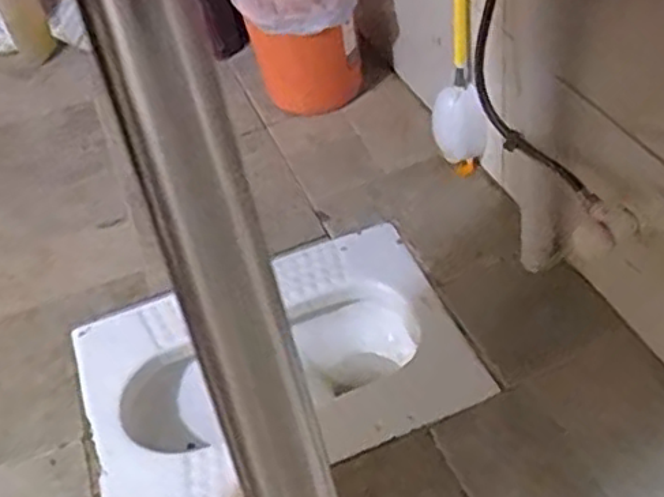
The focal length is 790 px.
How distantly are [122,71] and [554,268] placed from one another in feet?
3.58

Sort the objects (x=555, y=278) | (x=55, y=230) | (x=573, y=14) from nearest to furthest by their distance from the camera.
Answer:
(x=573, y=14)
(x=555, y=278)
(x=55, y=230)

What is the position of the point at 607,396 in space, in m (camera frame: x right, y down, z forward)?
(0.366, 0.198, 1.026)

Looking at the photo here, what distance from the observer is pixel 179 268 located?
197 millimetres

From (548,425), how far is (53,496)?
2.093 ft

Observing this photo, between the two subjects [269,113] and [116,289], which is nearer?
[116,289]

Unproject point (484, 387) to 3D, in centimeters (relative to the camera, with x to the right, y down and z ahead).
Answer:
(21.0, 19.1, 107.5)

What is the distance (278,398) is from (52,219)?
142.7 cm

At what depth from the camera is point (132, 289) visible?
4.240 ft

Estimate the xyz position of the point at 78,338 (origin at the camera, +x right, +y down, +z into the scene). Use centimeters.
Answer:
(-37.4, 13.4, 121.3)

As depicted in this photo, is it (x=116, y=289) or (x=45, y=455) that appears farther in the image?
(x=116, y=289)

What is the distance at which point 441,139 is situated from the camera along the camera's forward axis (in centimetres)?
132.8

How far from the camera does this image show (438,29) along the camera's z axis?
1318 mm

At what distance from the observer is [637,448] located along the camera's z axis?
3.145ft

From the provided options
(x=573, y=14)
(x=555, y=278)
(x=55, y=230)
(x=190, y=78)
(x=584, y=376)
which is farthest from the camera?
(x=55, y=230)

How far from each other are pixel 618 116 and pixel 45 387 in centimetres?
86.4

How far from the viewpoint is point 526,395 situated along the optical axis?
1054 mm

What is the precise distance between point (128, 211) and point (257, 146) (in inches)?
11.31

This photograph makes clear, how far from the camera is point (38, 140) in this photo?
5.614 feet

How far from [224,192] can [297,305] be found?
3.439 ft

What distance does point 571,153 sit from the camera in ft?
3.48

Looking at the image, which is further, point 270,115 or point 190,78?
point 270,115

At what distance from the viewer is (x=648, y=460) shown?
944mm
